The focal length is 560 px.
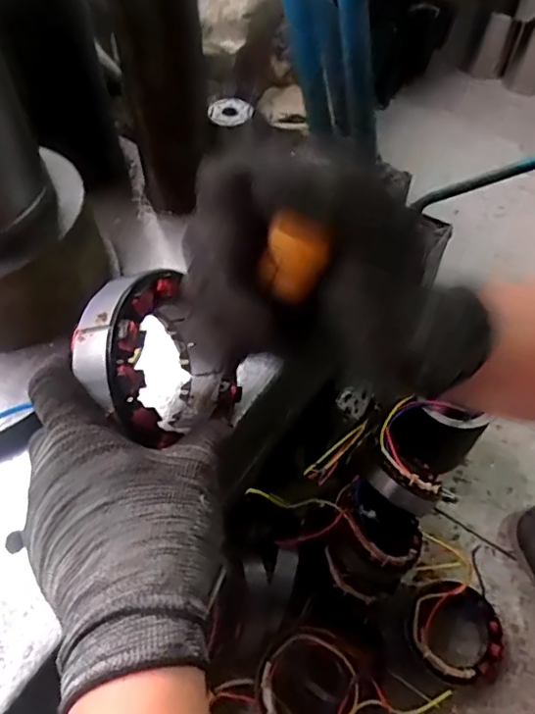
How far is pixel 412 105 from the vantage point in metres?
1.435

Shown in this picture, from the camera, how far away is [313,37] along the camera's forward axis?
0.545 metres

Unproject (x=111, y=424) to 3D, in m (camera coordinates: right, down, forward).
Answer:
(-0.081, 0.035, 0.290)

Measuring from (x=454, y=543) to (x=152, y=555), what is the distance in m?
0.654

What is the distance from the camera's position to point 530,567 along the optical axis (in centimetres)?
74.7

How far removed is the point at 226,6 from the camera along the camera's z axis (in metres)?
0.622

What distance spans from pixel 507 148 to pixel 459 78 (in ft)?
0.925

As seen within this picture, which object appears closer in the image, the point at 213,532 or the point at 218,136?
the point at 213,532

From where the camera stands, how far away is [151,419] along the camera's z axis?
11.93 inches

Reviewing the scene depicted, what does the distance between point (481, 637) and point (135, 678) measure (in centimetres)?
63.9

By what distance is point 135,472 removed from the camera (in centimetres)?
26.2

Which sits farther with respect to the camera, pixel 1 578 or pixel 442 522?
pixel 442 522

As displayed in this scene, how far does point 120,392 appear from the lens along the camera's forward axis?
0.950 ft

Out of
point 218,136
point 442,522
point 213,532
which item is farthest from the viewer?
point 442,522

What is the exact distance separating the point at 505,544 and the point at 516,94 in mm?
1192

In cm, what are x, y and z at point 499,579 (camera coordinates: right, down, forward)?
(31.2, 29.9, 75.8)

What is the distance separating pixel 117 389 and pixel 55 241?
0.143m

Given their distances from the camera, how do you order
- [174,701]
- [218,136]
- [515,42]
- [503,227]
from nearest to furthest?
[174,701]
[218,136]
[503,227]
[515,42]

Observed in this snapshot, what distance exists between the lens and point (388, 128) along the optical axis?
145.2cm

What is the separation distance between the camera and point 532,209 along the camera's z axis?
1.194 meters

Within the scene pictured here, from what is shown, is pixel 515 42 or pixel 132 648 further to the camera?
pixel 515 42

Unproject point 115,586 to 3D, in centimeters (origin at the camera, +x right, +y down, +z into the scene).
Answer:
(-6.2, 9.3, 22.9)

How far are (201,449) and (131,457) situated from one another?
0.041 m
